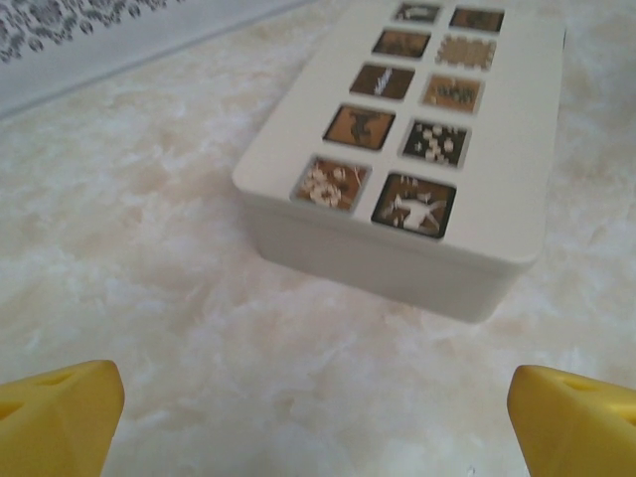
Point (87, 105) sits 44 cm from the camera.
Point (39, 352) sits 28 cm from the camera.
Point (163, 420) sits 24 cm from the camera.
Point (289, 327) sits 27 cm from the camera.
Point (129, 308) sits 29 cm from the camera.
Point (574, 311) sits 26 cm from the camera.
